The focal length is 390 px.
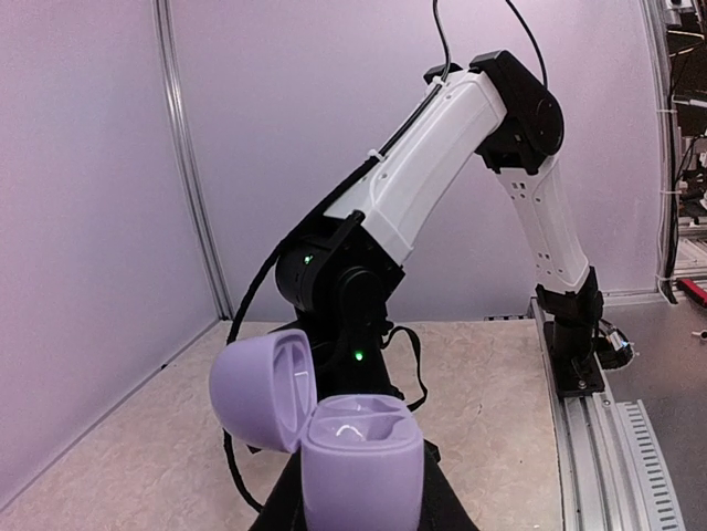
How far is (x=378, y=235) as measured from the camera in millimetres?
260

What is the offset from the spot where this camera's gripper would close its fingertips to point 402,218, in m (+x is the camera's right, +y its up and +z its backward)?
(0.032, 0.084, -0.174)

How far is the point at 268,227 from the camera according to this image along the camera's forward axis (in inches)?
34.15

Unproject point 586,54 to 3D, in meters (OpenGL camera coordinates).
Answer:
(0.417, 0.381, -0.545)

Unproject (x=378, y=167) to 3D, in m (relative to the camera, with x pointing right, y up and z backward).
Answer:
(0.017, 0.070, -0.271)

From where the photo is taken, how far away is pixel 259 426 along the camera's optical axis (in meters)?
0.074

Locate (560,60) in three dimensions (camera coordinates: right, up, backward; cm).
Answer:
(36.9, 36.9, -56.5)

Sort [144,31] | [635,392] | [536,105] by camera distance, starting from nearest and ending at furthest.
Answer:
[536,105] → [635,392] → [144,31]

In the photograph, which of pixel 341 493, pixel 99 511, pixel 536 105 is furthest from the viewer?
pixel 99 511

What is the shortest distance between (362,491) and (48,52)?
816 mm

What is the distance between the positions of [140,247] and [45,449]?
0.448 metres

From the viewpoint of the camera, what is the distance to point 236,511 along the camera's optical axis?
372mm

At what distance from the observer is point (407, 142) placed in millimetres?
275

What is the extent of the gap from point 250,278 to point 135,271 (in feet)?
0.971

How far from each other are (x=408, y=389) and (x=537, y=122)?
1.322 feet

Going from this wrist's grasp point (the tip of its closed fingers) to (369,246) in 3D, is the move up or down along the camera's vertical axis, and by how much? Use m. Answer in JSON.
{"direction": "up", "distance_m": 0.064}

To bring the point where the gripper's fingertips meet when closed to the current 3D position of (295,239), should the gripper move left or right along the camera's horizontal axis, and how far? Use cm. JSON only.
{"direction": "left", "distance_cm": 4.4}

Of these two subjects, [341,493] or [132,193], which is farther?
[132,193]

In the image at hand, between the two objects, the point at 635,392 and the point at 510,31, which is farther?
the point at 510,31

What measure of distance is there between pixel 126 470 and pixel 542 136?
0.663 meters

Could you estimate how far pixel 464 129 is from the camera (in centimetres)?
28.9

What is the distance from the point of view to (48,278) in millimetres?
520

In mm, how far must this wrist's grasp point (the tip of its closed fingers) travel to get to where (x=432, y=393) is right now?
472

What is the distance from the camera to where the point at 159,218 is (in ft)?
2.591

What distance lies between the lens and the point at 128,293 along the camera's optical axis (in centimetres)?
69.7

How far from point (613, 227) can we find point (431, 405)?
493 millimetres

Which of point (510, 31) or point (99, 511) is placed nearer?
point (99, 511)
